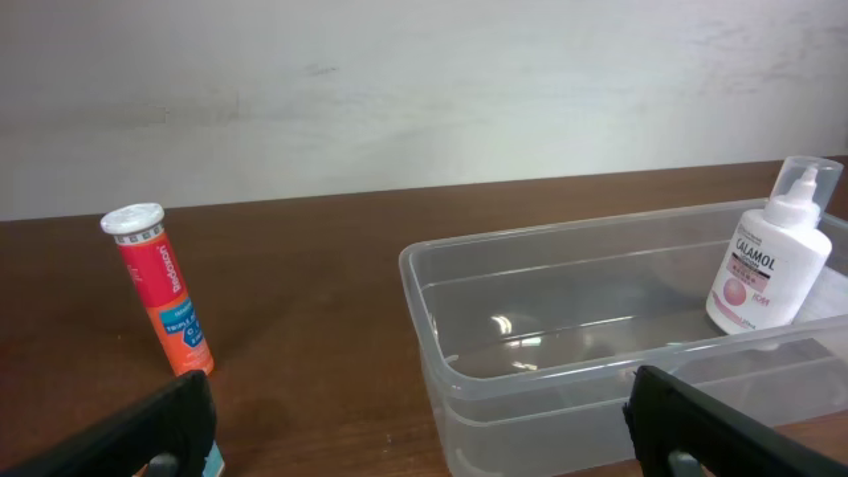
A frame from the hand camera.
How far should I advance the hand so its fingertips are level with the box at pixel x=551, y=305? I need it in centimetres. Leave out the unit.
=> 21.6
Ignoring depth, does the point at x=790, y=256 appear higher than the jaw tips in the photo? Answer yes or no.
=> Yes
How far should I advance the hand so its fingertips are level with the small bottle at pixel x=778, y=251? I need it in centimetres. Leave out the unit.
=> 19.9
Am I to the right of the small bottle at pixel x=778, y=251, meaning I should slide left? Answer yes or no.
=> No
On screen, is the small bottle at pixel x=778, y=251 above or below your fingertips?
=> Above
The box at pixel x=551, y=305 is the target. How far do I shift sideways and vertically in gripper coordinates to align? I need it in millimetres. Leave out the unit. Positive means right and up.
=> +100, -127
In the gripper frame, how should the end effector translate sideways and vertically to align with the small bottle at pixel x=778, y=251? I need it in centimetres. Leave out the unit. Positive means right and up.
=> +25.1, -6.9
